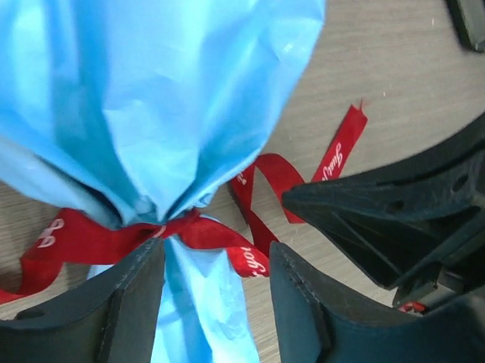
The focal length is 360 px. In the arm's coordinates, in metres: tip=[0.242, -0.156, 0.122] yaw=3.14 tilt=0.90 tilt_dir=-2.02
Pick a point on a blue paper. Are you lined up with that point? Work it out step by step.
Blue paper: pixel (109, 100)
Where the gripper would land if it went straight down: (168, 228)
Error right in the image ~ -0.035 m
Error up in the image ~ 0.061 m
Image right, in the arm's axes = (cos(yaw), sin(yaw)) = (cos(3.14), sin(3.14)) = (-1.000, 0.002)
Image up, in the arm's axes = (-sin(yaw), cos(yaw)) = (-0.002, -1.000)
Move = error right * image right + error up * image up = -0.035 * (-1.000, 0.002) + 0.061 * (-0.002, -1.000) = (0.035, -0.061) m
Target = tip + move = (0.242, -0.156) + (0.035, -0.061) = (0.277, -0.217) m
Distance to move = sqrt(0.035**2 + (-0.061)**2) = 0.070 m
Lined up (within 0.02 m)? 0.070 >= 0.02, so no
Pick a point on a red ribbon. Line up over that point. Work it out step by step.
Red ribbon: pixel (74, 241)
Where the gripper would land if it went straight down: (168, 228)
Error right in the image ~ -0.047 m
Error up in the image ~ -0.004 m
Image right, in the arm's axes = (cos(yaw), sin(yaw)) = (cos(3.14), sin(3.14)) = (-1.000, 0.002)
Image up, in the arm's axes = (-sin(yaw), cos(yaw)) = (-0.002, -1.000)
Move = error right * image right + error up * image up = -0.047 * (-1.000, 0.002) + (-0.004) * (-0.002, -1.000) = (0.047, 0.004) m
Target = tip + move = (0.242, -0.156) + (0.047, 0.004) = (0.289, -0.152) m
Distance to move = sqrt(0.047**2 + 0.004**2) = 0.047 m
Lined up to begin with (within 0.02 m)? 0.047 >= 0.02, so no
